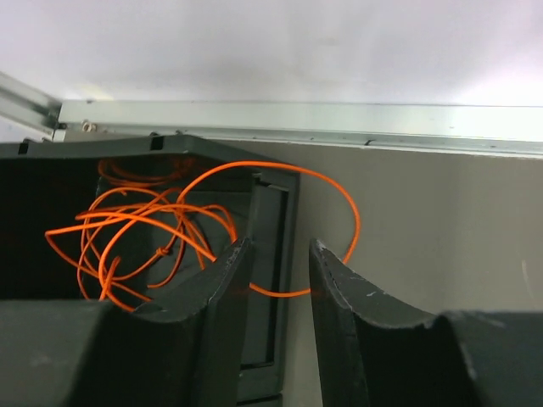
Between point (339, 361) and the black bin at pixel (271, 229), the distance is 114 mm.
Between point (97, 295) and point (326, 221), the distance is 179 mm.
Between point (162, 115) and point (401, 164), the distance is 194 mm.
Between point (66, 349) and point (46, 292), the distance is 244 mm.
